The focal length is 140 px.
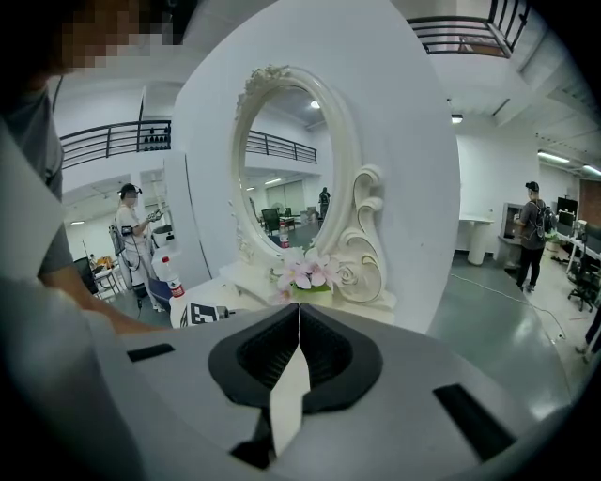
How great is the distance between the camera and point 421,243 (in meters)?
0.24

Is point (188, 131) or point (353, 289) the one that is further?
point (188, 131)

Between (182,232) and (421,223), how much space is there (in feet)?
6.03

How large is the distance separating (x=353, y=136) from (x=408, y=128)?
110 millimetres

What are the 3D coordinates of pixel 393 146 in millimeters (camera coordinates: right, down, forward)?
(174, -178, 215)

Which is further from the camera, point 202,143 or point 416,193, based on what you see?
point 202,143

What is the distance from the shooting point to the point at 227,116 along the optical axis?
50.6 centimetres

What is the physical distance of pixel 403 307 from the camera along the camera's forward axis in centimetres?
29.2

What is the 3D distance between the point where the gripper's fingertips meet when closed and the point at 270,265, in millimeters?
436

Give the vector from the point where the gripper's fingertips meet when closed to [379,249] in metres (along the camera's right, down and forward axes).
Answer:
(0.172, -0.031, 0.175)

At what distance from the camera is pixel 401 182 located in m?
0.23

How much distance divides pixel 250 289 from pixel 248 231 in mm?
235

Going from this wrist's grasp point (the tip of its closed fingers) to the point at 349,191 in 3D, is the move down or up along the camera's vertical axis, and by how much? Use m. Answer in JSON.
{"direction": "up", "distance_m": 0.150}

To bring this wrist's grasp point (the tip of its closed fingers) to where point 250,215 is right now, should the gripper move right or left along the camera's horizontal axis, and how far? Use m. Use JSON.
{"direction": "left", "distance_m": 0.214}

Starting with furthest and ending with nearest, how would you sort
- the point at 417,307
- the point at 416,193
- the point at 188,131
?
the point at 188,131 > the point at 417,307 > the point at 416,193

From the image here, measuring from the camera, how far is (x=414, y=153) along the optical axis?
0.658 ft

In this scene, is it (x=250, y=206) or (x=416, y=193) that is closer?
(x=416, y=193)

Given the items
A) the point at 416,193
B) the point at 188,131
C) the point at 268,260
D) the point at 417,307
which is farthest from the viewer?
the point at 188,131

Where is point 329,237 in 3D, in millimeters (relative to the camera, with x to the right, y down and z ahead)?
(63, -5, 333)

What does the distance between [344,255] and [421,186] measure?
0.708 feet

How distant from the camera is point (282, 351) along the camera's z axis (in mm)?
83

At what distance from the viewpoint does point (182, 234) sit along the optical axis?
1.27 m

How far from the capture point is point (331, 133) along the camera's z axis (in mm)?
258

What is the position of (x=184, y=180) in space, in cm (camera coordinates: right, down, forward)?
(-126.8, -62.8, 121.0)

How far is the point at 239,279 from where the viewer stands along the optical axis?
559mm

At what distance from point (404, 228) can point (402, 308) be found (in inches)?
8.08

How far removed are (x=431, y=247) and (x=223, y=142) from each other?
0.89 m
